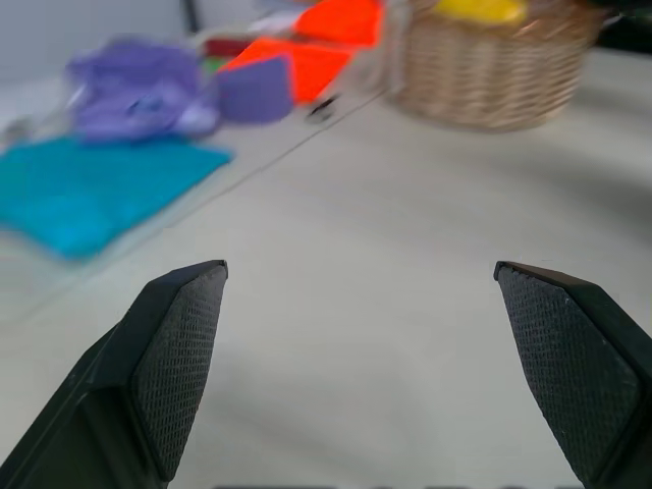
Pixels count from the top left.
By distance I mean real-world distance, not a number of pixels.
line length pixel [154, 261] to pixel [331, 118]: 249 millimeters.
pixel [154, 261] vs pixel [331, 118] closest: Pixel [154, 261].
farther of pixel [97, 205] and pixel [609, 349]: Pixel [97, 205].
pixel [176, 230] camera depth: 289 millimeters.
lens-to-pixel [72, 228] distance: 258 millimeters.
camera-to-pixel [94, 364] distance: 61 millimeters.
